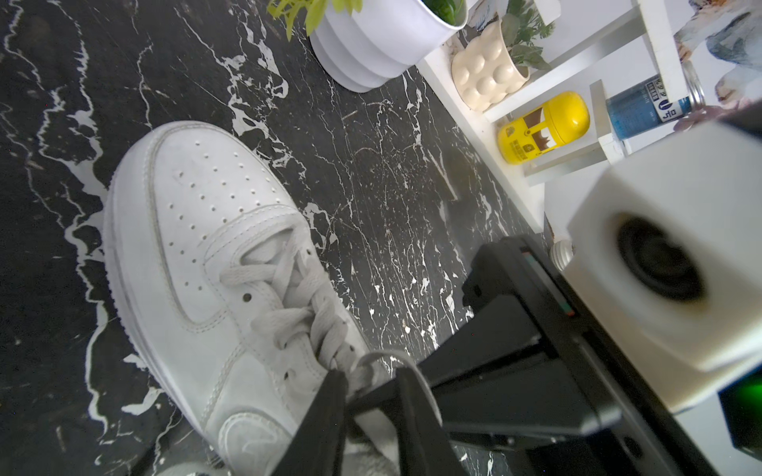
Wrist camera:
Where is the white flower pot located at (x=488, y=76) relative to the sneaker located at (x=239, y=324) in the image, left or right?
right
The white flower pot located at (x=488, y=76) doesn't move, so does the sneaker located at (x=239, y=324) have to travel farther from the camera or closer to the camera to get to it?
farther
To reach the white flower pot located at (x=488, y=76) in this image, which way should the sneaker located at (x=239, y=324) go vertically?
up
